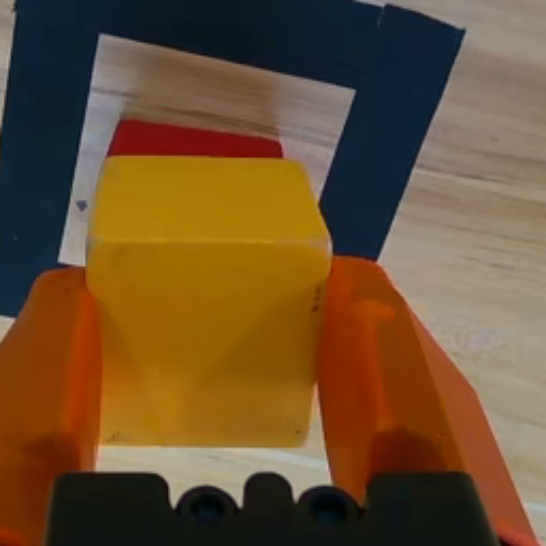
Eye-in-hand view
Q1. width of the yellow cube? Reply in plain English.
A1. Close to 3.6 centimeters.

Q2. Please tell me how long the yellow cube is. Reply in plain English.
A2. Estimated 5.2 centimeters.

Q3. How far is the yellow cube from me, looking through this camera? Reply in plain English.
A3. Roughly 13.1 centimeters from the viewpoint.

